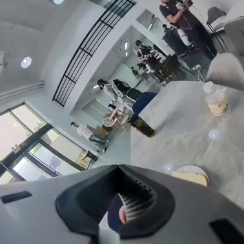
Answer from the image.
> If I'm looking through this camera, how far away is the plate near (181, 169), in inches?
About 12.4 in.
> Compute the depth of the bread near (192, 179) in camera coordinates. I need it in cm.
About 25.8 cm.
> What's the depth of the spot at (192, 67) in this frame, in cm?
About 201.6 cm.
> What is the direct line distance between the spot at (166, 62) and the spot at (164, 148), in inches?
About 81.3 in.
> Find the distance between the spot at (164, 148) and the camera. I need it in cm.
About 47.1 cm.
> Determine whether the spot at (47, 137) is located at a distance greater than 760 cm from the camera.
No.
